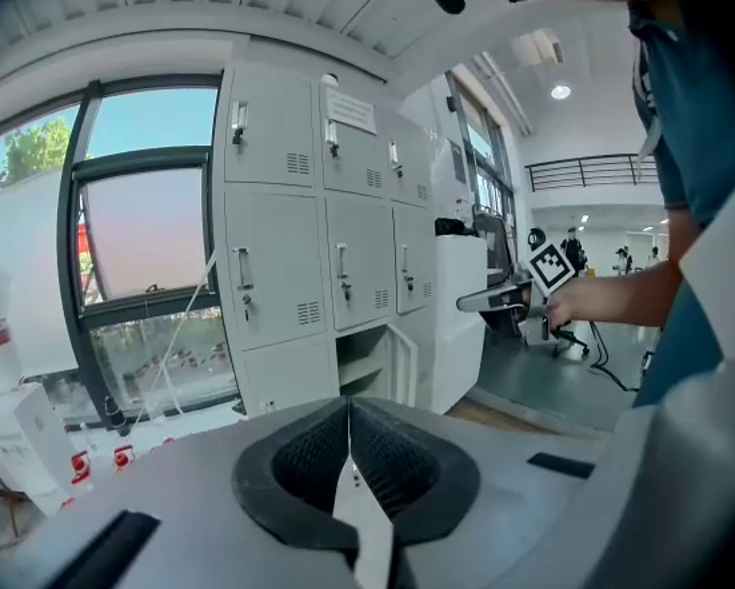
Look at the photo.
the spot at x=330, y=259 range from camera:
649 mm
farther of the spot at x=375, y=128 and the spot at x=240, y=441:
The spot at x=375, y=128
sensor-to-spot at x=195, y=257 distance:
974 mm
depth at the spot at x=415, y=198:
905 mm
farther target (the spot at x=376, y=334, the spot at x=348, y=215):
The spot at x=376, y=334
spatial distance the spot at x=415, y=198 to the spot at x=330, y=259:
555 mm
